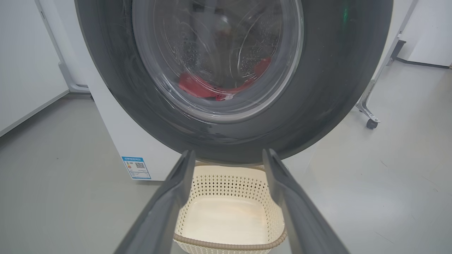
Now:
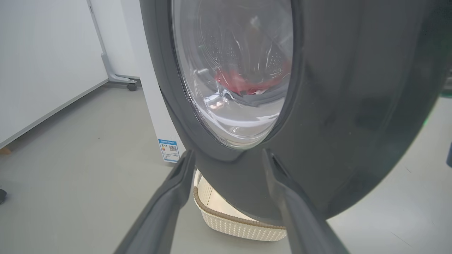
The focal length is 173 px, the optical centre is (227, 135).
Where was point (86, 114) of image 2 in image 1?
[43, 131]
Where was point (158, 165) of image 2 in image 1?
[126, 185]
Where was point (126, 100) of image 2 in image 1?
[90, 113]
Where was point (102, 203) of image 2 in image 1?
[59, 235]
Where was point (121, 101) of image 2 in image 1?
[84, 114]
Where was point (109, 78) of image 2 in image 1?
[70, 89]
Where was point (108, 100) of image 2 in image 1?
[69, 114]
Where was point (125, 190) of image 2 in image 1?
[87, 217]
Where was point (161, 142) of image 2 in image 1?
[126, 160]
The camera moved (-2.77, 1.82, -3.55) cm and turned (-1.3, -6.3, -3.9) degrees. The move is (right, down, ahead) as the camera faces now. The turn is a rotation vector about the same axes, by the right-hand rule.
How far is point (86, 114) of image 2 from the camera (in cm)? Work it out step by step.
In image 1: (43, 131)
Lens distortion: too large to triangulate
Depth: about 90.0 cm
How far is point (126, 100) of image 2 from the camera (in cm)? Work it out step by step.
In image 1: (90, 113)
Lens distortion: small
With the camera's turn undone = (90, 113) rotated by (1.3, 6.3, 3.9) degrees = (120, 103)
Parallax in x = 120 - 126 = -6 px, too small to triangulate
Depth: about 102.1 cm
